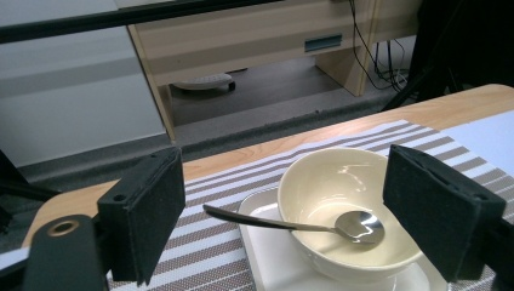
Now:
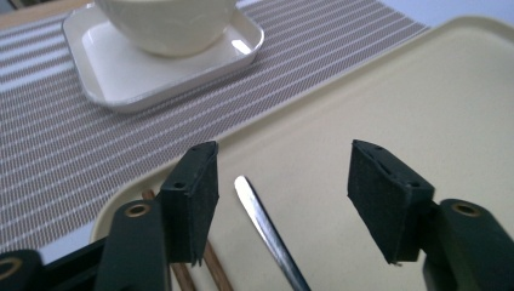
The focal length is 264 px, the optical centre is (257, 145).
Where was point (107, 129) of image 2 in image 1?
out of view
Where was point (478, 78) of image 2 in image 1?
out of view
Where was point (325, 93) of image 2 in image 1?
out of view
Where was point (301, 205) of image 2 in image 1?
out of view
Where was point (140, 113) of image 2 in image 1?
out of view
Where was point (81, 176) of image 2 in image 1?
out of view
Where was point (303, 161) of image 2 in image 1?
out of view
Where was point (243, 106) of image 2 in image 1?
out of view
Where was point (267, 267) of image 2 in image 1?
out of view
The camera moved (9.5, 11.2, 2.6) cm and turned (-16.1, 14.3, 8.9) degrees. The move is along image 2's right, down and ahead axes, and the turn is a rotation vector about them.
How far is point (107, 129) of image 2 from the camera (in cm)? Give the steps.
Same point in image 1: out of view, so can't triangulate
Depth ≈ 19.4 cm
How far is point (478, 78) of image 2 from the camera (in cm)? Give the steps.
Same point in image 1: out of view, so can't triangulate
Depth ≈ 22.1 cm
